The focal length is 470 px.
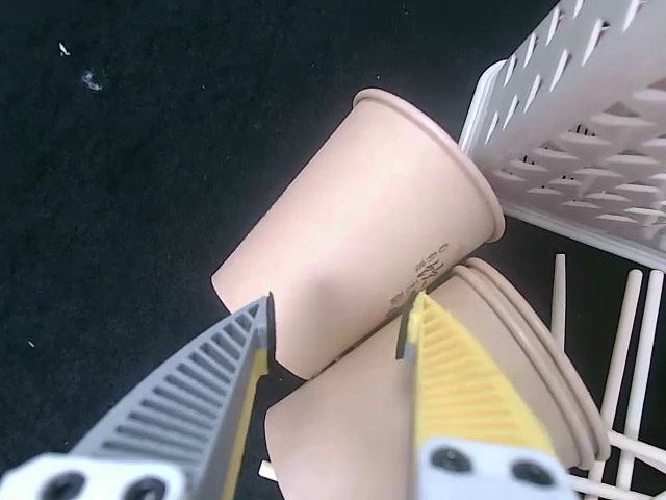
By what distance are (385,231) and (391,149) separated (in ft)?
0.087

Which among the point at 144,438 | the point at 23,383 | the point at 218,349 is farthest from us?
the point at 23,383

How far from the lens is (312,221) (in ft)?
0.518

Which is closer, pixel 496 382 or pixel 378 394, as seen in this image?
pixel 496 382

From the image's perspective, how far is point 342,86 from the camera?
0.731 ft

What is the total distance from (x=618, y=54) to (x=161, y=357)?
18.9 cm

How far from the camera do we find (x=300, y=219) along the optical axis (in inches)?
6.30

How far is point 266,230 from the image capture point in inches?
6.61

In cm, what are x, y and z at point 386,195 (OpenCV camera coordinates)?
(2.1, -1.5, 15.2)

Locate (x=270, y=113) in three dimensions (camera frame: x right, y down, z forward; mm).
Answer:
(-23, -60, 218)

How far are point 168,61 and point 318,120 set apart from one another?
7.4 cm

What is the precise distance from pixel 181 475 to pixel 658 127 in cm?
13.9

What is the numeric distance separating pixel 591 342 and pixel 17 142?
0.271 m

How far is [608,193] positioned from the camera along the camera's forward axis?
17.2cm

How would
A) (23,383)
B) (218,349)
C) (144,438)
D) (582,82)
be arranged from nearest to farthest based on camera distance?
(144,438) < (218,349) < (582,82) < (23,383)

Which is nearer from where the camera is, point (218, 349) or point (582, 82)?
point (218, 349)

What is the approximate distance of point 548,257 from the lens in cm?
22.0

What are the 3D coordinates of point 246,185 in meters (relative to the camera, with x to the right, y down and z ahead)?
(-0.034, -0.026, 0.213)

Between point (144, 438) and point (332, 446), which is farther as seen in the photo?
point (332, 446)

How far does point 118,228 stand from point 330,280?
10.7 centimetres

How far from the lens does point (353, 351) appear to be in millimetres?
163

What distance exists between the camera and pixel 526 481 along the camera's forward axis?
0.075 metres

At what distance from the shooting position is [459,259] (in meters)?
0.166
